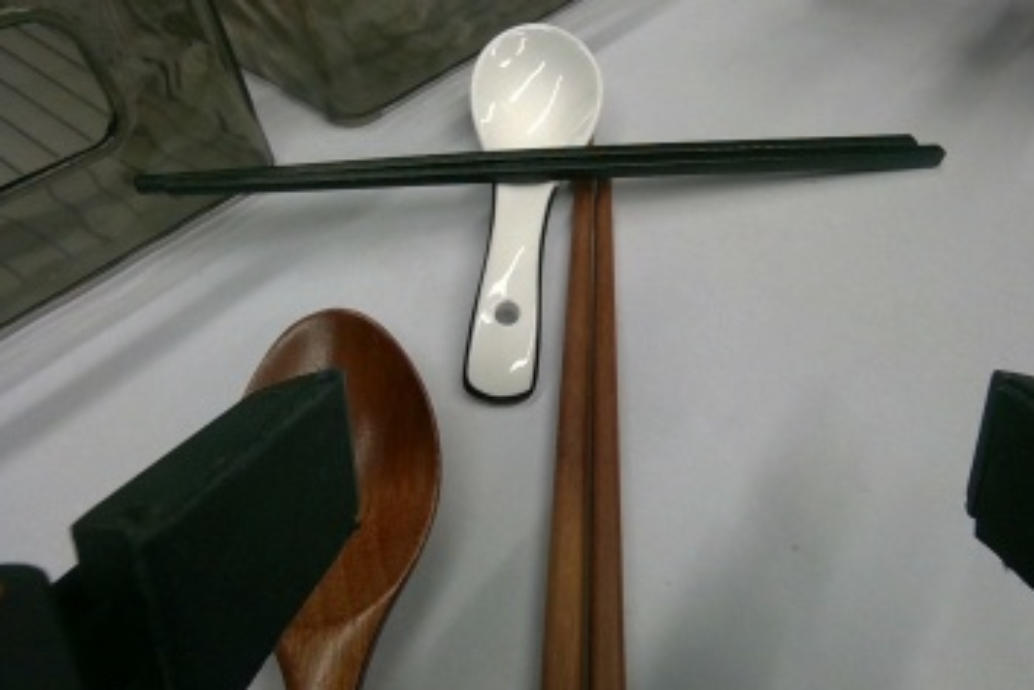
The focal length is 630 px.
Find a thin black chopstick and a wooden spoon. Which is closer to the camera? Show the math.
Thin black chopstick: at (857, 152), depth ~ 21.4 cm
Wooden spoon: at (324, 647), depth ~ 10.6 cm
Comparison: 10.6 < 21.4
Closer to the camera: wooden spoon
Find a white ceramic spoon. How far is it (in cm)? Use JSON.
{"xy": [534, 71], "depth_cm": 20.8}
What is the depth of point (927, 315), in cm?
18.2
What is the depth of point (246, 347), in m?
0.155
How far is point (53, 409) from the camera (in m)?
0.141
